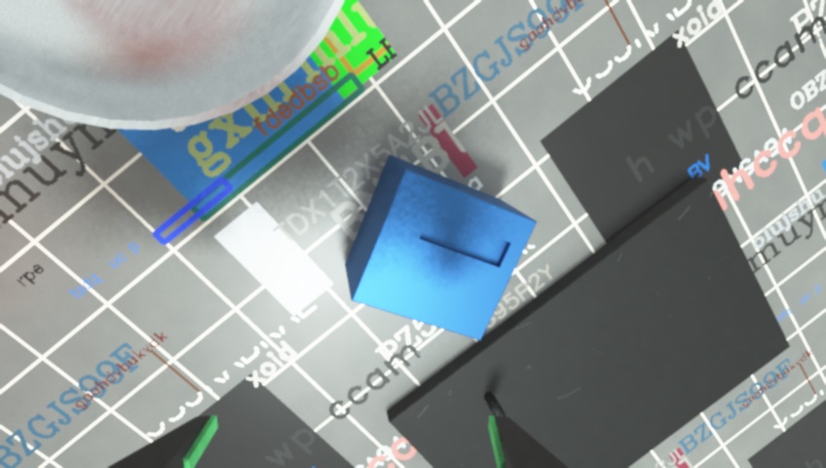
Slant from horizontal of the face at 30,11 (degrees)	36
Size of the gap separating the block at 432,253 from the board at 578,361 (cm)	2.8
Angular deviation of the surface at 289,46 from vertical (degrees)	30
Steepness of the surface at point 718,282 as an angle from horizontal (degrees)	0
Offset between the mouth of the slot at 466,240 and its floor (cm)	0.4
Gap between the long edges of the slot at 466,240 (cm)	1.2
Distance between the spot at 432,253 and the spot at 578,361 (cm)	12.5
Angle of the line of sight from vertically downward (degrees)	20
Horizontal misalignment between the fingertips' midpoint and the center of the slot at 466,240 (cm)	6.3
